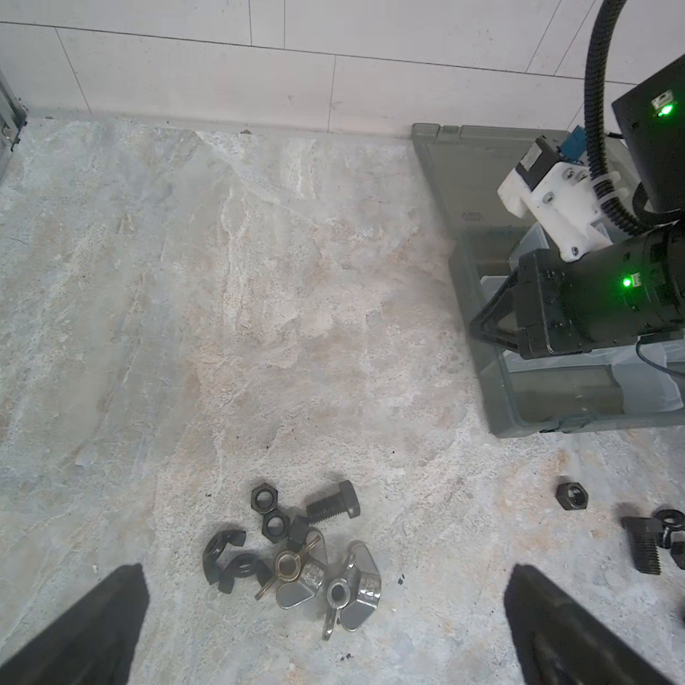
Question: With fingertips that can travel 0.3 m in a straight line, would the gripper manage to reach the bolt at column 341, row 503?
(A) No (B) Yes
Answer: (B) Yes

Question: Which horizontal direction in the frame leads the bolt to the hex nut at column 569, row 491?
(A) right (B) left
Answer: (A) right

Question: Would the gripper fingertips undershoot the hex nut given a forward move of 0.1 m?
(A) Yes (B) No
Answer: (A) Yes

